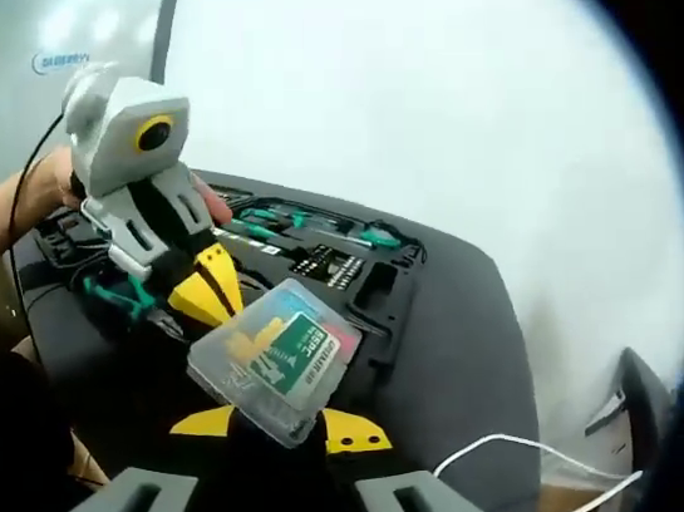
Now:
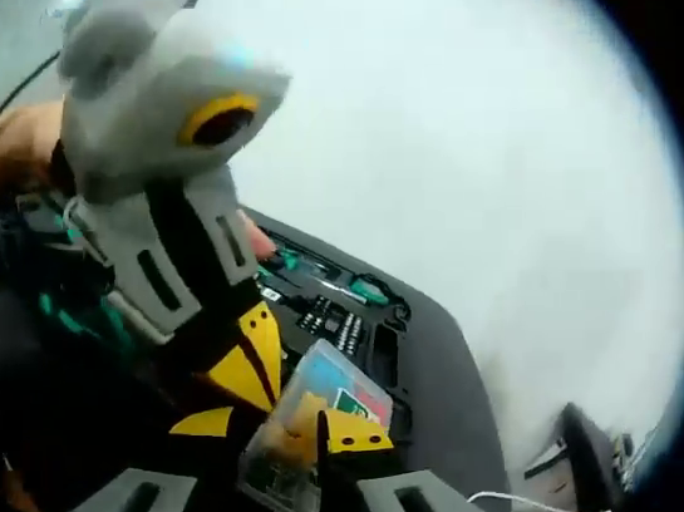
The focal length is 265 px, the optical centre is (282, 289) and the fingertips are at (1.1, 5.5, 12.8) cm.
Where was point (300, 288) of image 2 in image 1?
[302, 240]
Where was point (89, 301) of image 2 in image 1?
[121, 279]
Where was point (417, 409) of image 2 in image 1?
[405, 336]
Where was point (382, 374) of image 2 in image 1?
[370, 304]
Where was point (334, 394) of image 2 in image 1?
[291, 316]
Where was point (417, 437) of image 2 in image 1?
[401, 361]
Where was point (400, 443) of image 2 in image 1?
[375, 364]
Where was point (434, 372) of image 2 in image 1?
[446, 305]
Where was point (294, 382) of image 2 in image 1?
[253, 305]
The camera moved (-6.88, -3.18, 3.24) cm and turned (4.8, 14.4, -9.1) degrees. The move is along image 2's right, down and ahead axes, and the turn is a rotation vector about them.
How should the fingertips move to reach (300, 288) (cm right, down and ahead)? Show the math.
In image 1: (302, 240)
Lens distortion: small
Without the rotation = (302, 240) rotated by (-4.8, -14.4, 9.1) degrees = (241, 261)
Disparity in x = 241 - 300 = -59 px
Pixels from centre = 241 - 282 = -41 px
Depth = (focal length * move right - pixels from centre * move ahead) / disparity = (265 * (-6.88) - (-41) * 3.24) / (-59) = (-1823.2 - (-132.84)) / (-59) = -1690.36 / (-59) = 28.7 cm
Right of the camera = (x - centre x) * depth / focal length = (300 - 282) * 28.7 / 265 = 1.9 cm
Down from the camera = (y - centre y) * depth / focal length = (288 - 289) * 28.7 / 265 = -0.1 cm
Offset = (right, down, depth) - fingertips = (1.9, -0.1, 28.7) - (1.1, 5.5, 12.8) = (0.8, -5.6, 15.9) cm
Would closing now pinch that exact spot? no
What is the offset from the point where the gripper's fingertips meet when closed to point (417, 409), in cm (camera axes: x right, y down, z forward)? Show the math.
In image 1: (405, 336)
Lens distortion: too large to triangulate
Depth: about 19.3 cm
Right of the camera: about 11.8 cm
Down from the camera: about 10.6 cm
Offset = (right, down, depth) - fingertips = (11.8, 10.6, 19.3) - (1.1, 5.5, 12.8) = (10.7, 5.1, 6.5) cm
Would closing now pinch that exact spot? no
